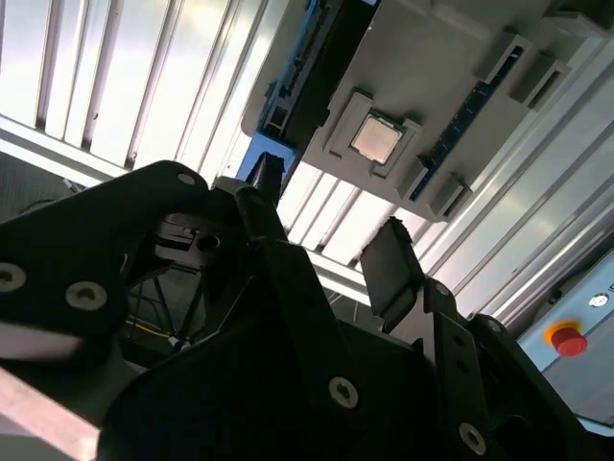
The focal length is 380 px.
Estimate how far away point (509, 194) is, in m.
0.357
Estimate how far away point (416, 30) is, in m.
0.279
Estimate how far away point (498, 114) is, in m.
0.310
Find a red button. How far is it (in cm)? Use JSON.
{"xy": [570, 343], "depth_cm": 37.6}
